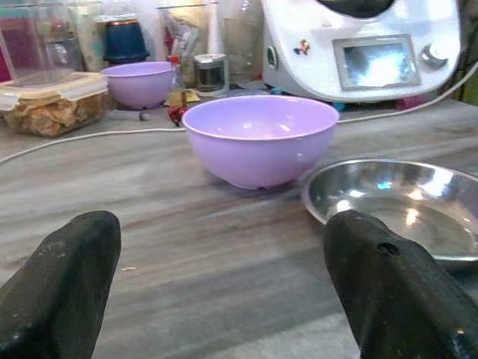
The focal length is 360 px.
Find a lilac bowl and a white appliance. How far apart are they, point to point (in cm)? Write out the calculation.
Lilac bowl: at (139, 85), depth ≈ 58.2 cm
White appliance: at (324, 53), depth ≈ 52.3 cm
Difference across the image ≈ 28.5 cm
Depth difference = 58.2 − 52.3 = 5.9 cm
Total distance = √(difference across the image² + depth difference²) = √(28.5² + 5.9²) = 29.1 cm
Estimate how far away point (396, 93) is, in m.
0.517
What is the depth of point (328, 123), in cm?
31.1
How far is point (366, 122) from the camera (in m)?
0.487
